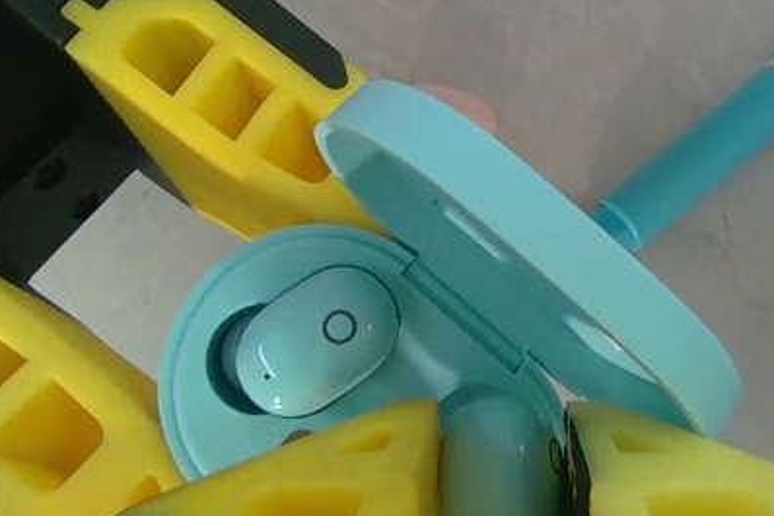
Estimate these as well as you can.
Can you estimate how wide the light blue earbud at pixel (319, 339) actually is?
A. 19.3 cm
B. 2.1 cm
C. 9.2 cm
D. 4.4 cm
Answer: B
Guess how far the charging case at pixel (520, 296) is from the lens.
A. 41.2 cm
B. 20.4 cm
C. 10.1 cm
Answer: C
